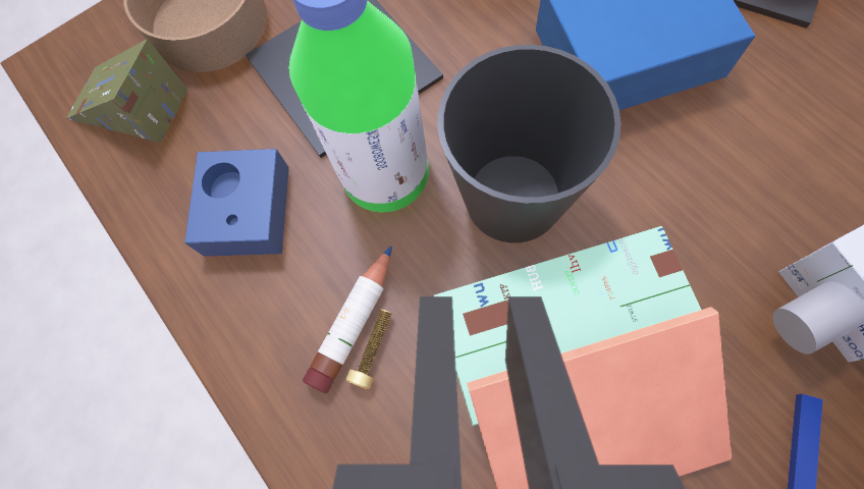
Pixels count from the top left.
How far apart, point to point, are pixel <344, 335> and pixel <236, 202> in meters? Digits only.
0.110

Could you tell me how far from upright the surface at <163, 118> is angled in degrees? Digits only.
0

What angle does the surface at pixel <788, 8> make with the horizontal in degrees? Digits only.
0

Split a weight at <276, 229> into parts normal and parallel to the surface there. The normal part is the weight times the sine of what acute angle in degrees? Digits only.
0

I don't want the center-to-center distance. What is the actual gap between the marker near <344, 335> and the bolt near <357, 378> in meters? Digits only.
0.005

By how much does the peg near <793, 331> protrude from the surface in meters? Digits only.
0.032

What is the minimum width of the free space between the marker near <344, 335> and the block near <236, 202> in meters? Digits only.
0.057

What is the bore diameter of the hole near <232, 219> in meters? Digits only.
0.007

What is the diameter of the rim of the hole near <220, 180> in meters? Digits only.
0.025

